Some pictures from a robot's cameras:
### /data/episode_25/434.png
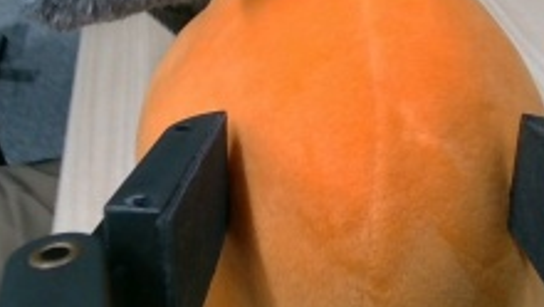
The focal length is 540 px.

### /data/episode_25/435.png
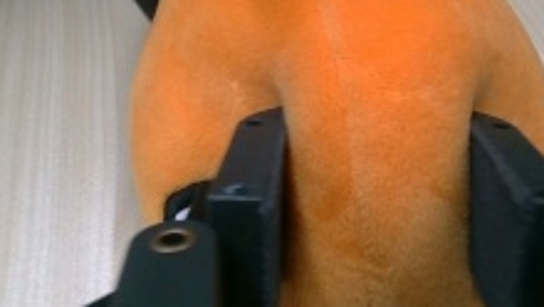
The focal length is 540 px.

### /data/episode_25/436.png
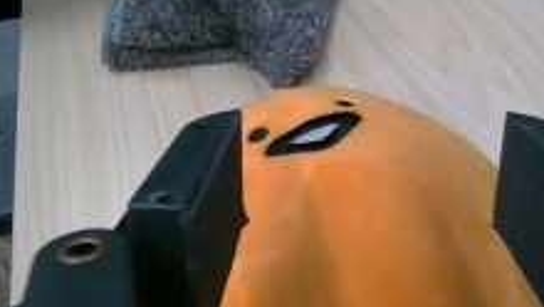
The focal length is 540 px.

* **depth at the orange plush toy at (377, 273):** 11.1 centimetres
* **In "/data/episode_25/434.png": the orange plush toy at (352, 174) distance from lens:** 8.6 centimetres
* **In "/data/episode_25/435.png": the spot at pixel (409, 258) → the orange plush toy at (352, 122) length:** 2.2 centimetres
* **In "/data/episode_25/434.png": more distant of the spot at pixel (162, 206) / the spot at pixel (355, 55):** the spot at pixel (355, 55)
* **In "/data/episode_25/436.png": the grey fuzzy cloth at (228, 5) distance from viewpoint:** 30.5 centimetres
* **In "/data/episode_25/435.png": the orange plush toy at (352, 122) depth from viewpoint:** 8.1 centimetres
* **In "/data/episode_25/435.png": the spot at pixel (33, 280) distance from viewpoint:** 19.5 centimetres
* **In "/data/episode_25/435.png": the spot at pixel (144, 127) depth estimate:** 11.4 centimetres
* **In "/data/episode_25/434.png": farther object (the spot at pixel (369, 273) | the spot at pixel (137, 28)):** the spot at pixel (137, 28)
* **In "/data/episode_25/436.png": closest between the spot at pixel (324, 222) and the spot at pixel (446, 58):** the spot at pixel (324, 222)
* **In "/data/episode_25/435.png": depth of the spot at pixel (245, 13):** 9.4 centimetres
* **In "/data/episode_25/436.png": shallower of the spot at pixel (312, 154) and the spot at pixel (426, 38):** the spot at pixel (312, 154)
